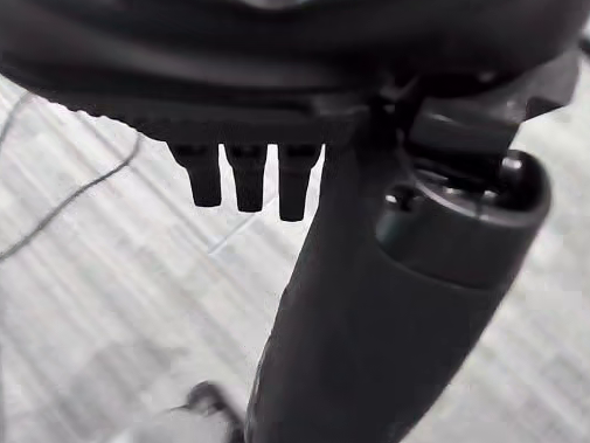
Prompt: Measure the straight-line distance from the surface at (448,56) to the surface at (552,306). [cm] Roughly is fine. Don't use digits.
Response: seventy-six centimetres

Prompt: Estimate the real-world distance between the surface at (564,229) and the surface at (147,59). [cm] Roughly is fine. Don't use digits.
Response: eighty-six centimetres

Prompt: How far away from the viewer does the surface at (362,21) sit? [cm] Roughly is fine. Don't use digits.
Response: five centimetres

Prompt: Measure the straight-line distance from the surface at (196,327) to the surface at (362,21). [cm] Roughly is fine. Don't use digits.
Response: sixty-two centimetres

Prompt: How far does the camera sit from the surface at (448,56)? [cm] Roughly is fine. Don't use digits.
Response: five centimetres

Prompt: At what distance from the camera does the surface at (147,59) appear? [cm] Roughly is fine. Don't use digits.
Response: five centimetres

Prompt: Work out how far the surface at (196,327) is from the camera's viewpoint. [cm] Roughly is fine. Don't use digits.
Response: sixty-one centimetres

